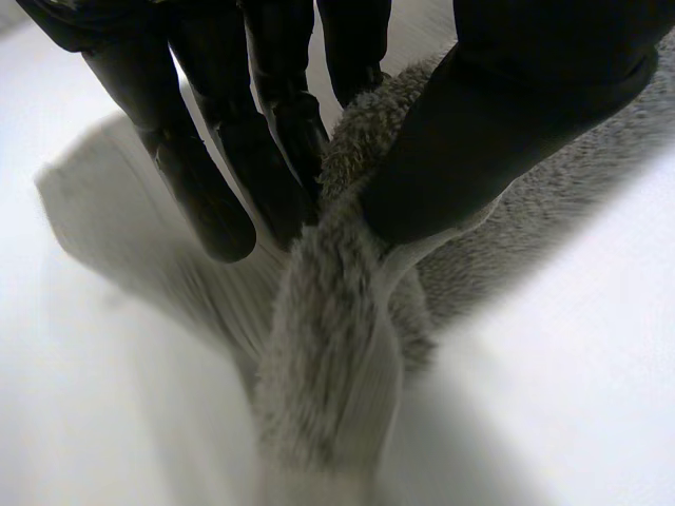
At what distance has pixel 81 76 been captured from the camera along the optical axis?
464mm

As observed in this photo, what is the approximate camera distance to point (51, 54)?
496 millimetres

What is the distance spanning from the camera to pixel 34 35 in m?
0.524

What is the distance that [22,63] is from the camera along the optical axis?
1.632 ft

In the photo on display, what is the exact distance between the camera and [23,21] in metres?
0.545
